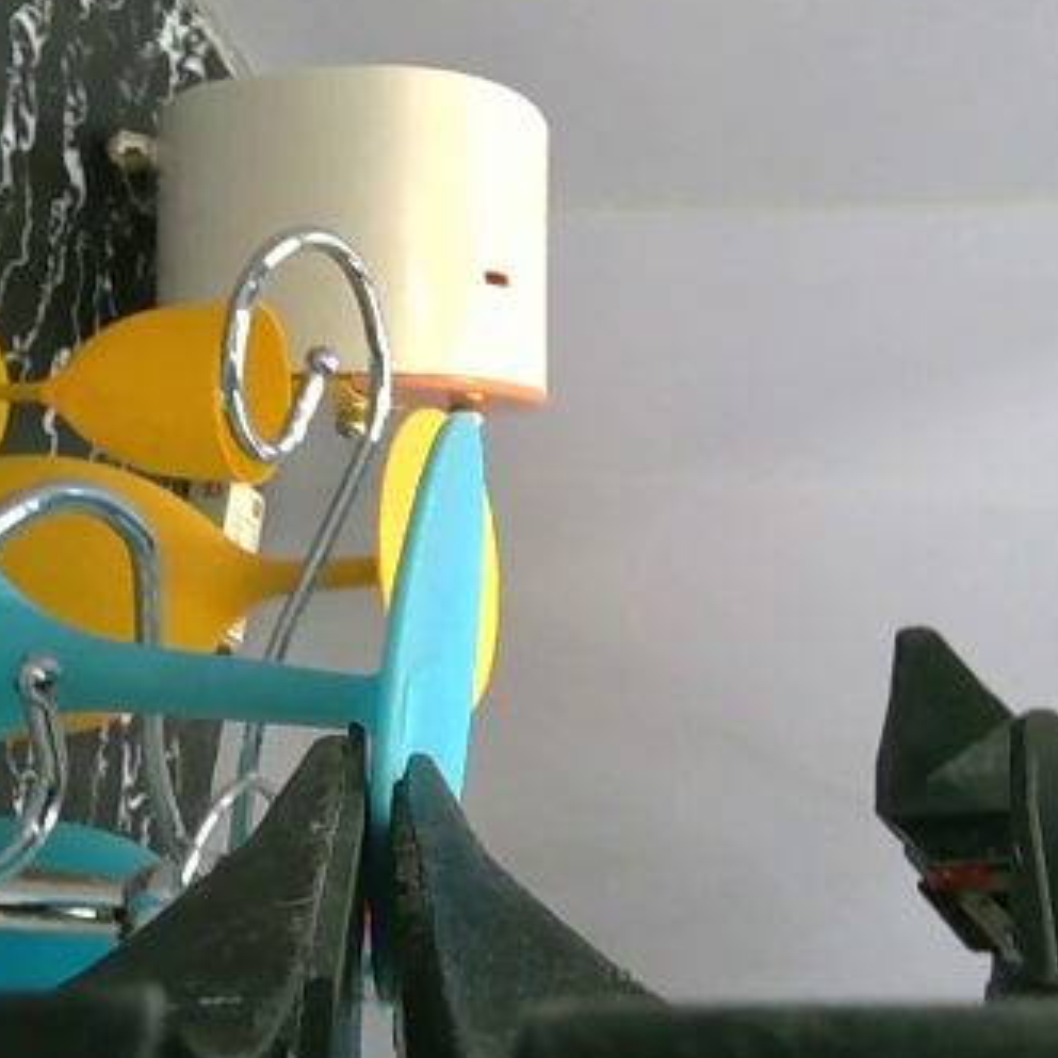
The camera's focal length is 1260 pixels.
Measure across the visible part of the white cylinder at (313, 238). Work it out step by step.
True span ≈ 22.2 cm
Opposite edges: (161, 238), (544, 238)
Span in the image = 544 - 161 = 383 px
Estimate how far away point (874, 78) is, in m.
0.84
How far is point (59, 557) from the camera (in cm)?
32.0
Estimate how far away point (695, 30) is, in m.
0.83
